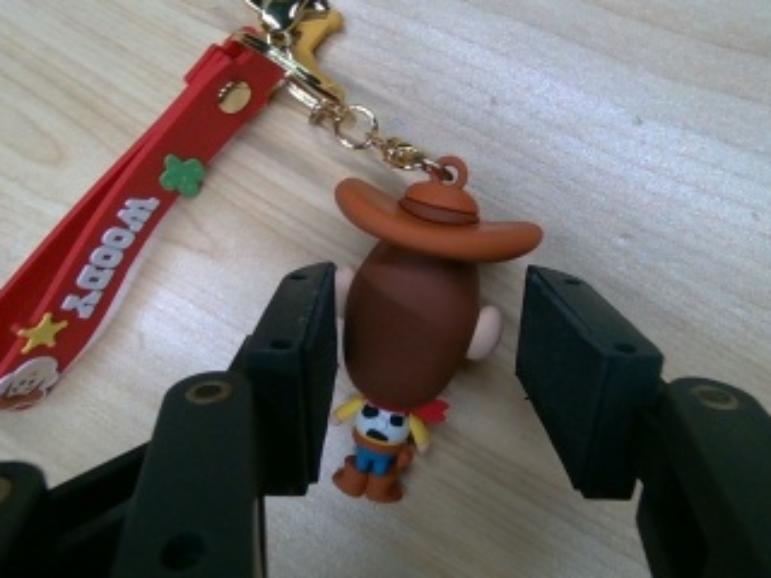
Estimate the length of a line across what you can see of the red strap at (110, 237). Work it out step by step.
True size ~ 1.8 cm
Edges: (73, 207), (137, 259)
Size in pixels = sqrt((137 - 73)**2 + (259 - 207)**2) = 82 px
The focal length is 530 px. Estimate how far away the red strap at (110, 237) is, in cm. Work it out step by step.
Distance from the camera = focal length * true size / size in pixels = 530 * 1.8 / 82 = 11.6 cm
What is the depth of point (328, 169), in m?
0.13
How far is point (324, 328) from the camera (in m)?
0.09
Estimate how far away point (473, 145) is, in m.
0.12
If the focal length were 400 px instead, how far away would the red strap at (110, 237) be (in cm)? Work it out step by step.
Distance from the camera = focal length * true size / size in pixels = 400 * 1.8 / 82 = 8.8 cm
